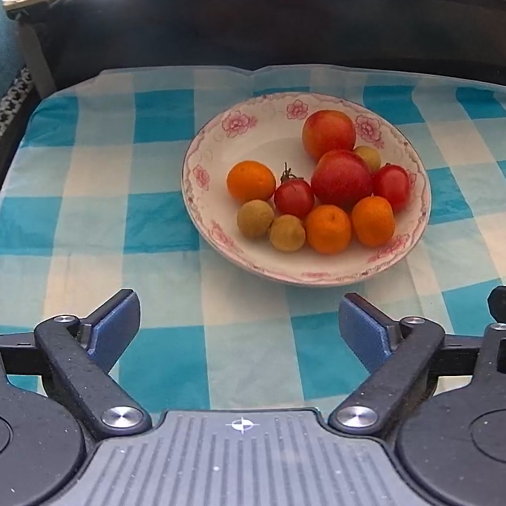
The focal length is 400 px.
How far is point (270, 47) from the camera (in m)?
0.342
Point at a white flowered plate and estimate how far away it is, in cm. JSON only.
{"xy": [262, 129], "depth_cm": 34.0}
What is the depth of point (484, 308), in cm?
24.6
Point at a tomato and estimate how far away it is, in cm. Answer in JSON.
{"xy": [392, 182], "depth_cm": 27.5}
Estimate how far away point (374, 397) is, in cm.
6.5
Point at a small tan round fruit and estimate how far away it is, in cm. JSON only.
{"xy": [285, 233], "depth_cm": 26.3}
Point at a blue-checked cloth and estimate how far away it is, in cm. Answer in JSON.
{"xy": [90, 218], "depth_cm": 30.0}
